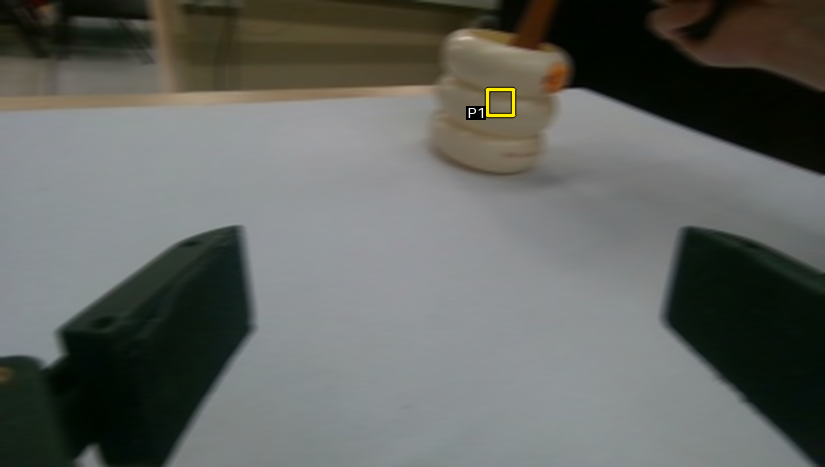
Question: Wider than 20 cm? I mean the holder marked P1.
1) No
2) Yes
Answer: 1

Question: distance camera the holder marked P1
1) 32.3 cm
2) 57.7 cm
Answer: 1

